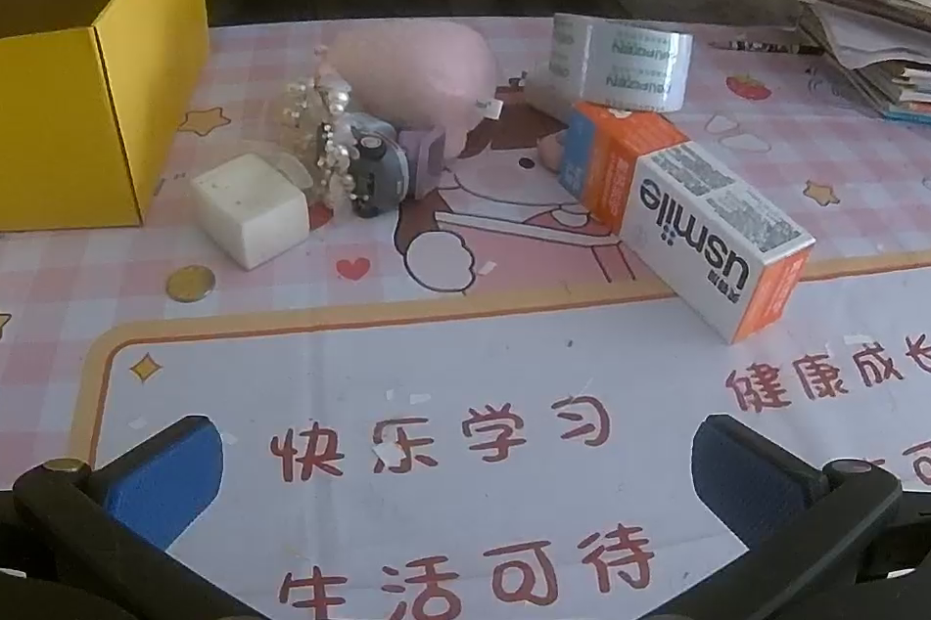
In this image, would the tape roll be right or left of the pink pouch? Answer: right
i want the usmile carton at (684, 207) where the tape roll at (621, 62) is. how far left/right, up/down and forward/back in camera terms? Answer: left by 1.9 cm, up by 8.1 cm, forward by 4.4 cm
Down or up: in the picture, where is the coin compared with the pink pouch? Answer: down
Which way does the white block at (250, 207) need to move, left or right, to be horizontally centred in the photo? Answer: right
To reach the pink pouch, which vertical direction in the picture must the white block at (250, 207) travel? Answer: up
